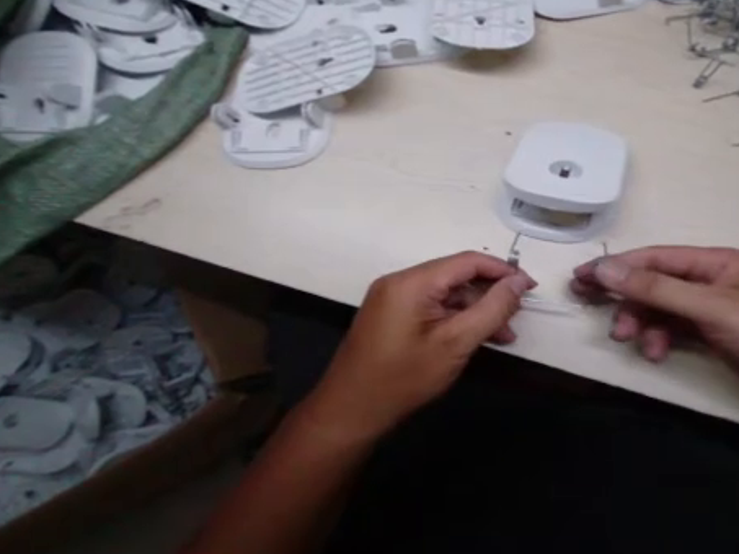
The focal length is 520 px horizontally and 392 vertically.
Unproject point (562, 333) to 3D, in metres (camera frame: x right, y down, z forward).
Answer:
(0.135, 0.053, 0.357)

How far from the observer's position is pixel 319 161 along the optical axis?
1.376 feet

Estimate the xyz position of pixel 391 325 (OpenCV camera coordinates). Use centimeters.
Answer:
(1.4, 3.2, 28.7)

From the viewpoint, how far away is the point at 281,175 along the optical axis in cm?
42.5

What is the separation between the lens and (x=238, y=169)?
43.4 centimetres

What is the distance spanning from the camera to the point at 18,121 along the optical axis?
46.4 centimetres

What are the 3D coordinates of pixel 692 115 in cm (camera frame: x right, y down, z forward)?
(25.6, -16.6, 34.6)

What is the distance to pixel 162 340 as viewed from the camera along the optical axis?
0.944 m

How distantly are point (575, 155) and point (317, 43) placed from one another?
0.251 metres

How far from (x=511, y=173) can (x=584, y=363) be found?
173 mm

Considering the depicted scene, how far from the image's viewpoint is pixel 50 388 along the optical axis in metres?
0.962

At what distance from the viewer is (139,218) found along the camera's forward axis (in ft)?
1.470

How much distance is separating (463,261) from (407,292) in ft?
0.130

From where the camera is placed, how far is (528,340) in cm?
35.8

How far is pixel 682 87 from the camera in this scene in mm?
354

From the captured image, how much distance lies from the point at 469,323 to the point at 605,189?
147mm
